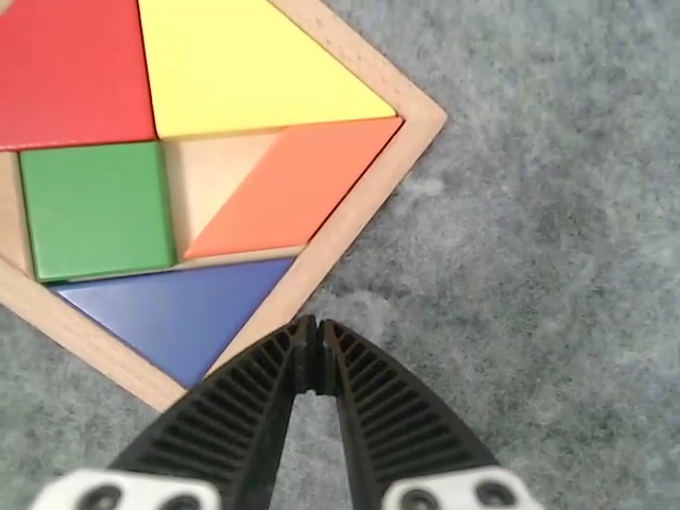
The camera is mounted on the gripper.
<question>How far away does point (253,336) sit from the point where this was shot?</question>
<answer>0.144 m</answer>
<question>Camera-to-point (582,191) range?</question>
<answer>0.166 m</answer>
<question>What's the range from the camera to point (185,136)?</question>
<answer>0.140 m</answer>
<question>how far is point (253,336) from point (185,136) in real life</question>
<answer>0.062 m</answer>
<question>What depth does the camera see point (283,372) at?</question>
<answer>0.109 m</answer>
<question>Judging by depth only, is point (524,282) nearer to the viewer than point (389,358)? (yes/no)</question>
<answer>No</answer>
<question>From the camera, how far is point (589,139)?</question>
<answer>0.166 m</answer>
